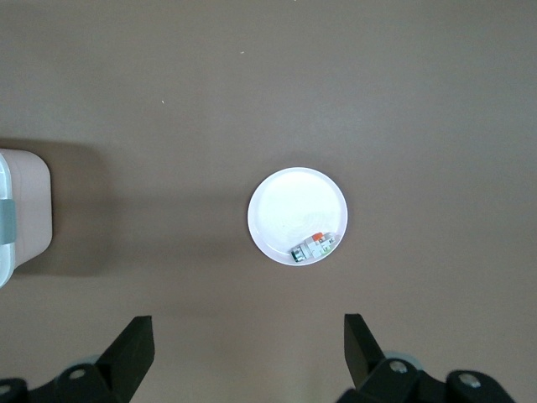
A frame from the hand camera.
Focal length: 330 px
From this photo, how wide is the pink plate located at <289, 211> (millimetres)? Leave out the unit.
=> 186
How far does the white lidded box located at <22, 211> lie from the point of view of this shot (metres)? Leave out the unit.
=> 0.503
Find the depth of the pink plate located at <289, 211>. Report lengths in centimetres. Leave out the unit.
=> 61.5
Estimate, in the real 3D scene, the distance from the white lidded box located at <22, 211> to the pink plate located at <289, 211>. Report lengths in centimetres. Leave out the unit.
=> 43.9
